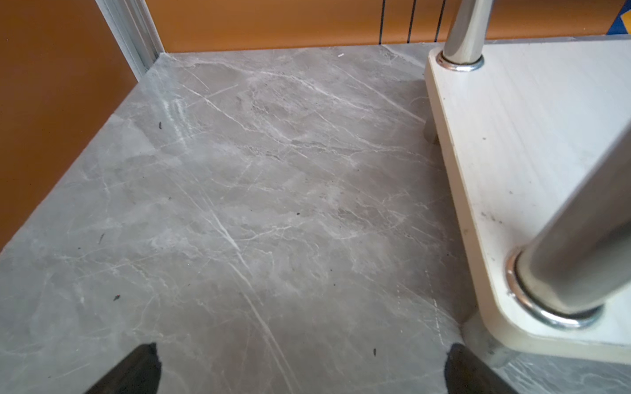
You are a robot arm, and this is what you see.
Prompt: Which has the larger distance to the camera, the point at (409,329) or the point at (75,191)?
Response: point at (75,191)

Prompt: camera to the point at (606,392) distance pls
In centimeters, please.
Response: 15.0

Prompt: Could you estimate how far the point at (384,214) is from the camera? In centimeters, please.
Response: 22.0

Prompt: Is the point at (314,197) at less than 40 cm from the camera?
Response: yes

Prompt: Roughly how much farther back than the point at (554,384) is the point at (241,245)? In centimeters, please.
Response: 5.7

